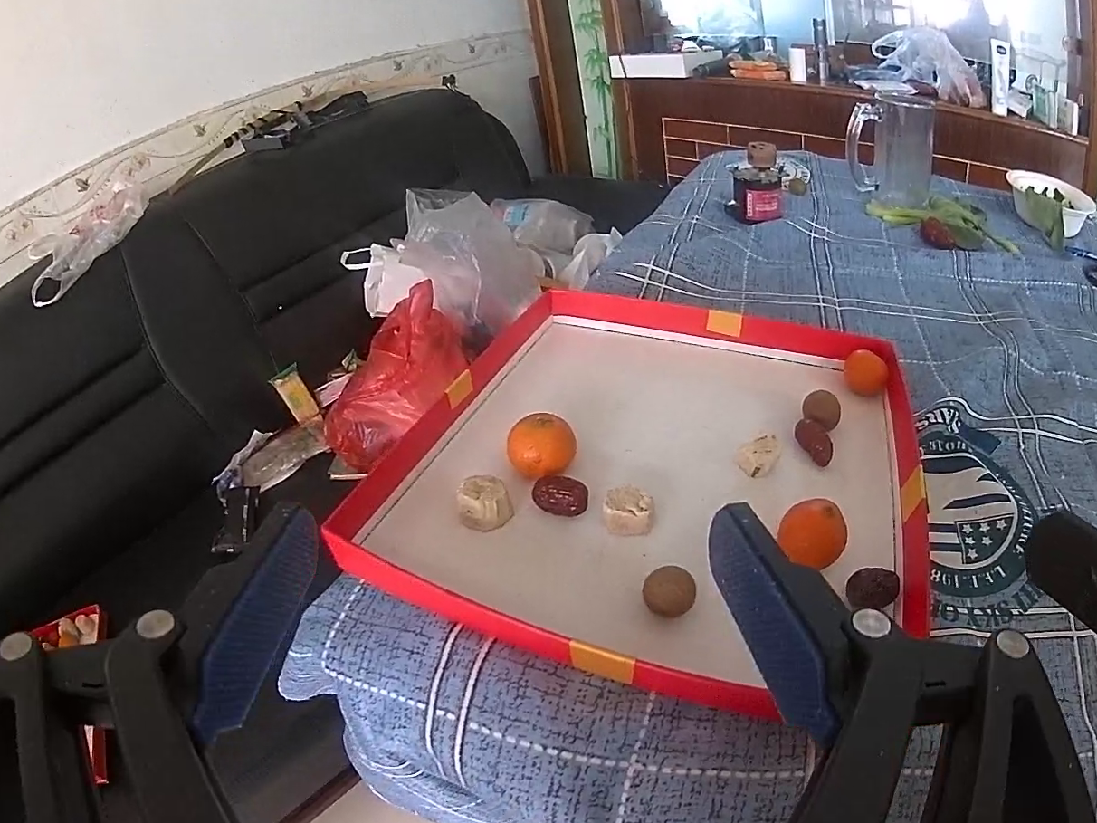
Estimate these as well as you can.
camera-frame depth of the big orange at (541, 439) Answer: 26.8 cm.
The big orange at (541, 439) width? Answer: 3.4 cm.
